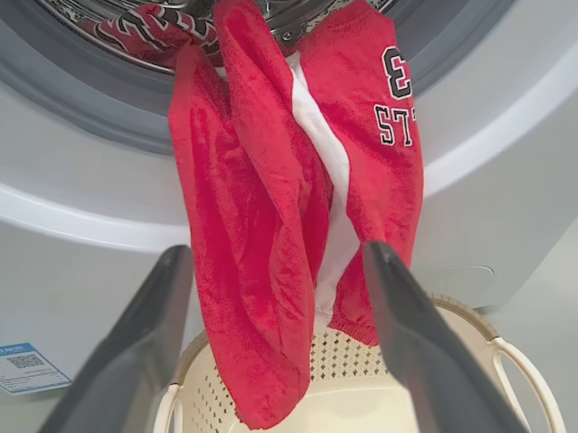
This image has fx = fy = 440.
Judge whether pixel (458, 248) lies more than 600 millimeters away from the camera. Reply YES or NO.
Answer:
NO
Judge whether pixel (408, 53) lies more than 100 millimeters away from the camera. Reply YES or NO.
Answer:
YES
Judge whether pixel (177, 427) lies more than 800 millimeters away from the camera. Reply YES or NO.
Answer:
NO
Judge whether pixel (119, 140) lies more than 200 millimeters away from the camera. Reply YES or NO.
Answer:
YES
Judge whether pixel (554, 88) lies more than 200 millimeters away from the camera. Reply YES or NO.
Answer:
YES
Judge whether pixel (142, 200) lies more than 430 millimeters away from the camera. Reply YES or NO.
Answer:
NO
